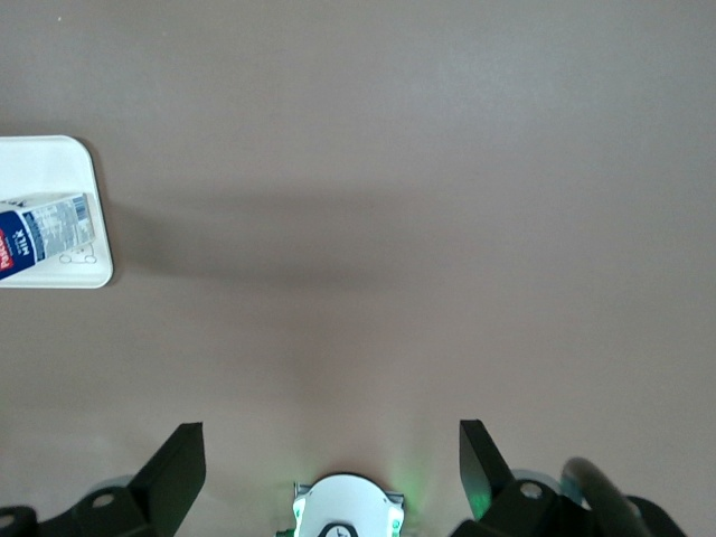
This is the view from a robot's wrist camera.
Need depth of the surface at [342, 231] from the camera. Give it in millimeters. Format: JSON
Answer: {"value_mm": 590}
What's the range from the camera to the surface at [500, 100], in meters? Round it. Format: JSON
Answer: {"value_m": 0.52}
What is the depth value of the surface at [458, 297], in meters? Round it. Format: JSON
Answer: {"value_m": 0.60}
